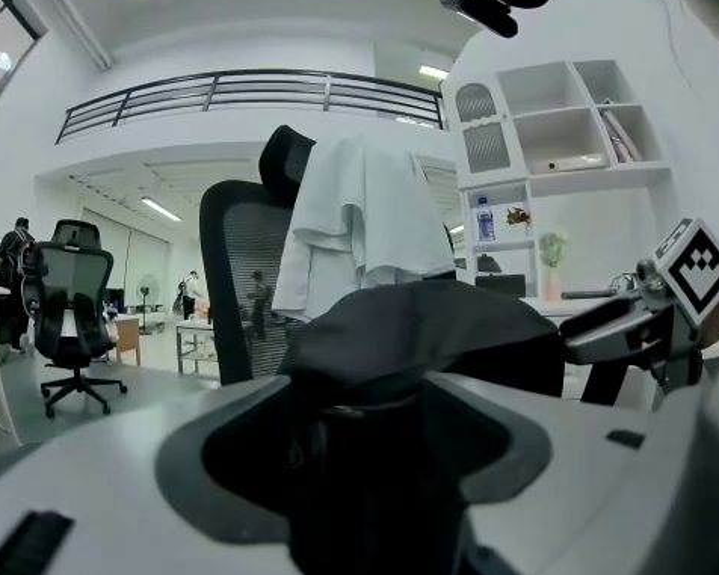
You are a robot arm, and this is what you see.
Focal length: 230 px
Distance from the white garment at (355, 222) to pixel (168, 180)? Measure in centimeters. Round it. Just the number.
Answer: 405
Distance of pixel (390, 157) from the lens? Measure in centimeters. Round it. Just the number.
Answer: 37
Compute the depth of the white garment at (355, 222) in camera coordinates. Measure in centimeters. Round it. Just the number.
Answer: 31
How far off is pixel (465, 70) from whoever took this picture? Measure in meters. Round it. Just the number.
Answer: 1.79
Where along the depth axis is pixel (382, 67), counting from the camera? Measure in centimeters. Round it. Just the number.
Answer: 300
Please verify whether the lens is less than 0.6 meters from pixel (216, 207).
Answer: Yep
